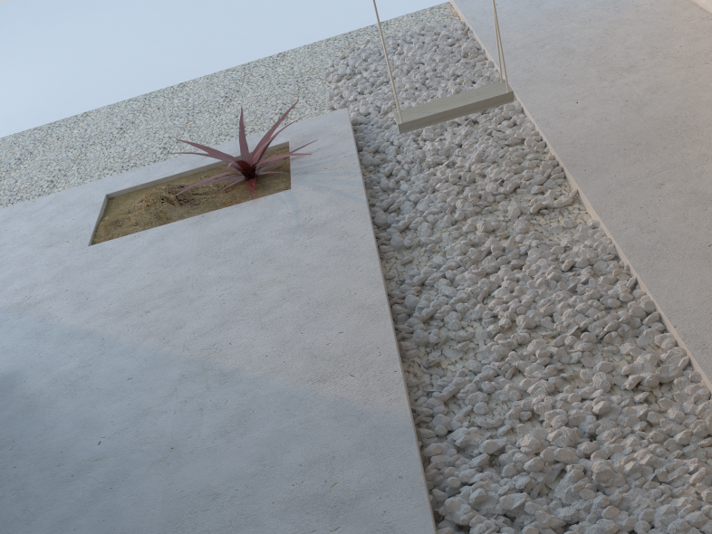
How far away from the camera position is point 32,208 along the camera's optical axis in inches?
174

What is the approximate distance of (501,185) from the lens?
11.5 feet

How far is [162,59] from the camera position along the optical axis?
29.4ft

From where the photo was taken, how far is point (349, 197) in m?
3.56

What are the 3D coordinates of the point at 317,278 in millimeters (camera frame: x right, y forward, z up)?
(-148, 3088, -45)

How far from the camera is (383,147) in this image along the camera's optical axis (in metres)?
4.10

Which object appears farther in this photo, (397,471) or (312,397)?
(312,397)

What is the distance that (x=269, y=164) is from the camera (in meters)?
3.90

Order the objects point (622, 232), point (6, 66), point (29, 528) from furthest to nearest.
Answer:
point (6, 66)
point (622, 232)
point (29, 528)

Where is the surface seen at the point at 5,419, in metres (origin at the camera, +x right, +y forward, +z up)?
(-1.27, 2.84, -0.55)

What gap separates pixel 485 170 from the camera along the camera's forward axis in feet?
11.9

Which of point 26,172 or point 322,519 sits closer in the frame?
point 322,519

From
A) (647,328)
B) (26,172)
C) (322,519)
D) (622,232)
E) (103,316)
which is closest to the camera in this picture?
(322,519)

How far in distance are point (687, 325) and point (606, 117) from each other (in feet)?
4.93

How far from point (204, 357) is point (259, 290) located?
394mm

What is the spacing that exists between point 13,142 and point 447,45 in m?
3.14

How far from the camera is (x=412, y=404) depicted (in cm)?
254

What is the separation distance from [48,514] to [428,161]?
7.60 feet

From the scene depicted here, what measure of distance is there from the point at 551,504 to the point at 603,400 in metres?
0.40

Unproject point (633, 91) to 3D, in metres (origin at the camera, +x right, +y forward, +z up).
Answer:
(1.27, 3.82, 0.79)

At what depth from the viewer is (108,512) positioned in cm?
230

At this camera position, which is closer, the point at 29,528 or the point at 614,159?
the point at 29,528

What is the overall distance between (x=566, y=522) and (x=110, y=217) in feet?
9.33
